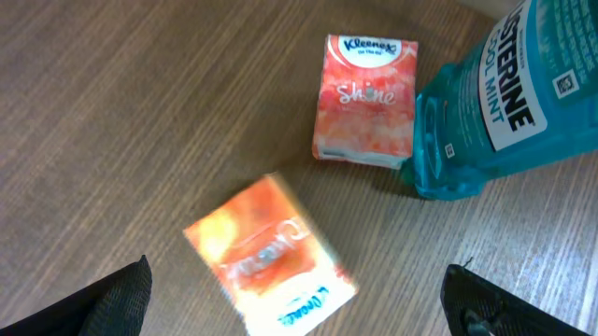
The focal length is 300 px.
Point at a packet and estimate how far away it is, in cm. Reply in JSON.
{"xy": [366, 104], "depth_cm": 16.6}
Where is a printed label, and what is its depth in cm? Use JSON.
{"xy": [511, 110], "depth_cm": 10.6}
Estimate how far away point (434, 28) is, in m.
0.215
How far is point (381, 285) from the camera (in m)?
0.170
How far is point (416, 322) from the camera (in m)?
0.166
